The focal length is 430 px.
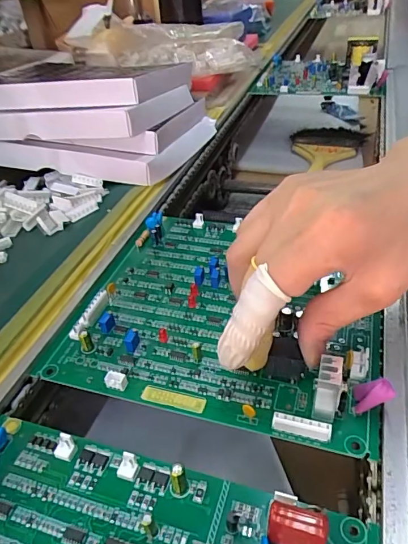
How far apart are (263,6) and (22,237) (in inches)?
36.10

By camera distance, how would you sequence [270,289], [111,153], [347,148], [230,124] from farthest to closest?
[347,148] → [230,124] → [111,153] → [270,289]

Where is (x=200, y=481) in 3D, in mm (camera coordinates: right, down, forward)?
(-1, 94, 195)

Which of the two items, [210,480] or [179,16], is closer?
[210,480]

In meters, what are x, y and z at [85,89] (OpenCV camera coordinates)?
(-0.106, -0.163, 0.386)

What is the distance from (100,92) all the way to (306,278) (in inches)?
11.48

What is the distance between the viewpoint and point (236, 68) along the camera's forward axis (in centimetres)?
62.2

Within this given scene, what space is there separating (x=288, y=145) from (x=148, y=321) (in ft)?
1.68

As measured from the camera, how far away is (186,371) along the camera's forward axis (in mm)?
243

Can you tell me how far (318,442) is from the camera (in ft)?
0.67

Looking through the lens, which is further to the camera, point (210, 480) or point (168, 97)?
point (168, 97)

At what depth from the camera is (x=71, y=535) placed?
0.593 ft

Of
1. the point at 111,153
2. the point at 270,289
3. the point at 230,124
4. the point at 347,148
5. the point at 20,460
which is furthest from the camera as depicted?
the point at 347,148

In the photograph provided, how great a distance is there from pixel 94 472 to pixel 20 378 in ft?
0.26

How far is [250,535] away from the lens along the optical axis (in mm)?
176

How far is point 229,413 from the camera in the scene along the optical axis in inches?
8.68

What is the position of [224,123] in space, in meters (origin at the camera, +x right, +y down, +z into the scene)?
(0.026, -0.189, 0.550)

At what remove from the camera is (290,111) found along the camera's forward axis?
827mm

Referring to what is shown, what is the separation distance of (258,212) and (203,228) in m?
0.14

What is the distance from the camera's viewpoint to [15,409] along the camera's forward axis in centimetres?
23.8

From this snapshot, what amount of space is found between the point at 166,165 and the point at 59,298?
7.32 inches

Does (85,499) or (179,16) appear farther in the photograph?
(179,16)

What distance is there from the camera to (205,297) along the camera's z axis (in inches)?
11.45
